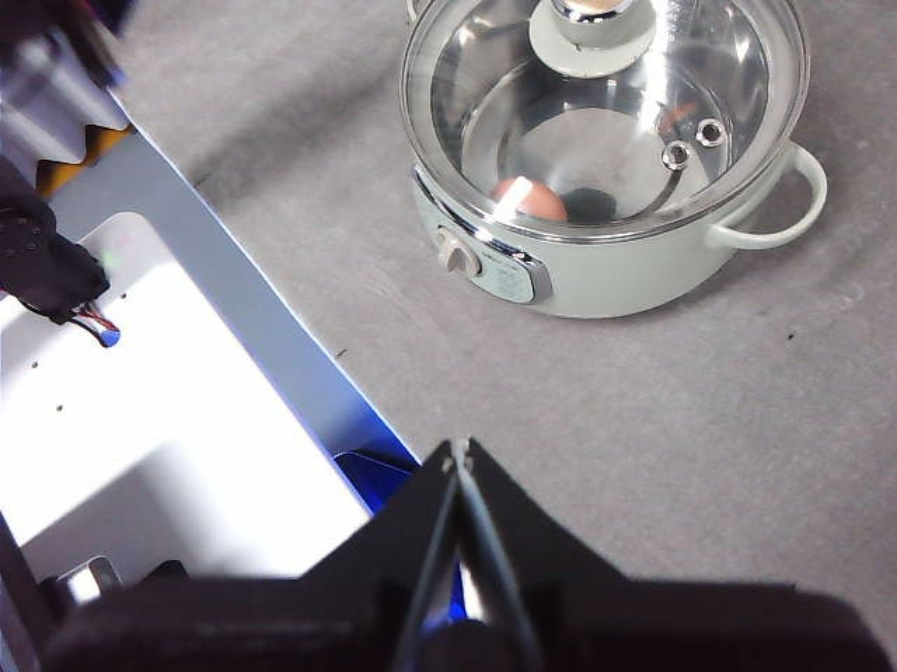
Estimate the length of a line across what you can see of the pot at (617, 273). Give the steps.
Real size ≈ 23.0 cm
Edge pixels: (414, 160), (817, 160)
Size in pixels = 817 - 414 = 403 px
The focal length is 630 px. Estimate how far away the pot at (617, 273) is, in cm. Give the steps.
Depth = focal length * real size / size in pixels = 630 * 23.0 / 403 = 36.0 cm
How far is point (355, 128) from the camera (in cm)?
56.4
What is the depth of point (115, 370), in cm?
51.3
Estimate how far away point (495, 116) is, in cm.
48.5
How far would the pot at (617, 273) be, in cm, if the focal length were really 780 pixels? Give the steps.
Depth = focal length * real size / size in pixels = 780 * 23.0 / 403 = 44.5 cm
